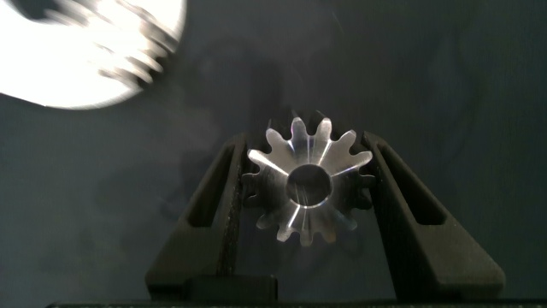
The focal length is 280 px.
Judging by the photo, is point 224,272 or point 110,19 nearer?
point 224,272

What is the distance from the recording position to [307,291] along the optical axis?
0.746 feet

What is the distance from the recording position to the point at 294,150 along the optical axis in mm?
99

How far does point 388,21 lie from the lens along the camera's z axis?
176 millimetres

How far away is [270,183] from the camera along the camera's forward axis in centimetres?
10.0

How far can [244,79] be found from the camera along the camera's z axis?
6.95 inches

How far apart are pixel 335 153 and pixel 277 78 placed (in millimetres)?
96

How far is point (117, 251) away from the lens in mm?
200

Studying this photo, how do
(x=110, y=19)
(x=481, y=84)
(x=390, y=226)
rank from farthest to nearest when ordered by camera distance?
(x=481, y=84) → (x=110, y=19) → (x=390, y=226)

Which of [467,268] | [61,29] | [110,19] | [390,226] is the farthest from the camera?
[61,29]

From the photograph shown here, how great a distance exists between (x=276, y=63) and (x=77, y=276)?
210mm

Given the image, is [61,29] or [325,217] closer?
[325,217]

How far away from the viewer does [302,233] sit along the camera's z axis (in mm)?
104

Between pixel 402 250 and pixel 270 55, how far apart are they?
0.137 metres

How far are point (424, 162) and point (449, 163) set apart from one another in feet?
0.068

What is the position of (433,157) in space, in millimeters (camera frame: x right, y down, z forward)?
(116, 3, 206)

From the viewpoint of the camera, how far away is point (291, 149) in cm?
9.9

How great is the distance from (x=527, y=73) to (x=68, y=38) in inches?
11.65

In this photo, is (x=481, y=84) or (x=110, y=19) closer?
(x=110, y=19)

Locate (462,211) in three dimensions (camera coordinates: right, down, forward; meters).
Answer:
(0.149, 0.046, 0.222)

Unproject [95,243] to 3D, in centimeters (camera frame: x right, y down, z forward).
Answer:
(-13.0, 6.4, 19.7)

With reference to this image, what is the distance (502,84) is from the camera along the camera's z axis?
19.6 centimetres

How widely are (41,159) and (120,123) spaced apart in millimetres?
57
